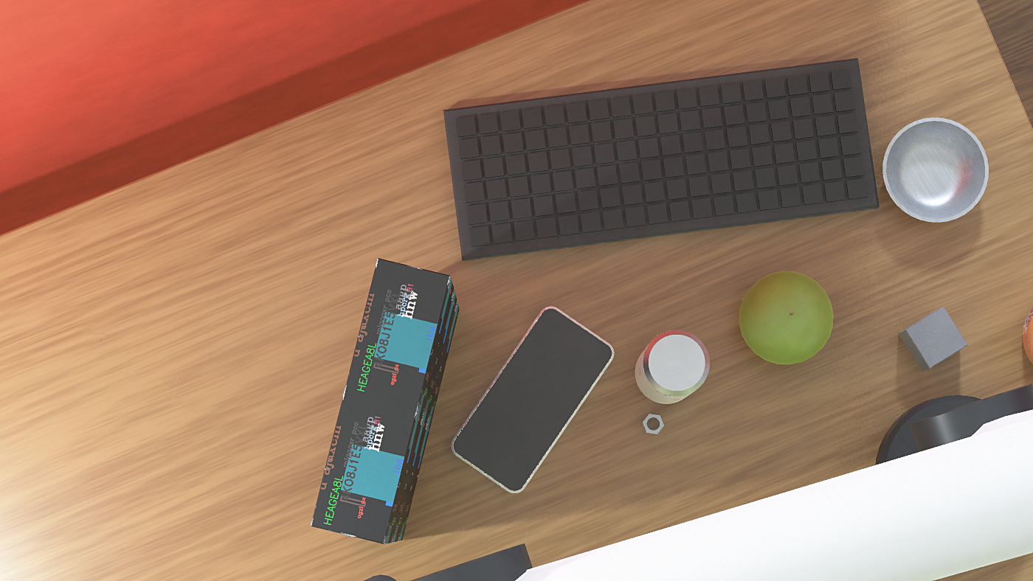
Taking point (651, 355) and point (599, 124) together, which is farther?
point (599, 124)

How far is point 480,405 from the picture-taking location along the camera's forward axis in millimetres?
1974

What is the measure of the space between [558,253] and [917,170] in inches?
12.40

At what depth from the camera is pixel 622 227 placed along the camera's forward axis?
1.980 m

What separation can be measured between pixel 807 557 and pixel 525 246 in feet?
2.033

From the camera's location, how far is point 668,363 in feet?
6.074

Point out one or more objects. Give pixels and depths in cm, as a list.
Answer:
- phone [532, 399]: 197.4 cm
- can [672, 366]: 185.1 cm

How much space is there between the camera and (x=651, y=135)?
1991mm

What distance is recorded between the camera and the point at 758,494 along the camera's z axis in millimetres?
1975

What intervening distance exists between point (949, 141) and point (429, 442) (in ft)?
1.682

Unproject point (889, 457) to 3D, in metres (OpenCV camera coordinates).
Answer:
(0.310, 0.139, 1.943)

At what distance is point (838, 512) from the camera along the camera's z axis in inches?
55.80

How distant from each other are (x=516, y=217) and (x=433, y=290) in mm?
282

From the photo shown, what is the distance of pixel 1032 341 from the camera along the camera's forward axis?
1.947 meters

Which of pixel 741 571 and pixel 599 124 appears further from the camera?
pixel 599 124

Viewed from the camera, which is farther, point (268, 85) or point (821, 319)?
point (268, 85)

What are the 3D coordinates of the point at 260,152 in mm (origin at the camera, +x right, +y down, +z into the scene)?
(-219, -118, 2003)

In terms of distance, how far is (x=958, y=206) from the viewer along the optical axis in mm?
1981
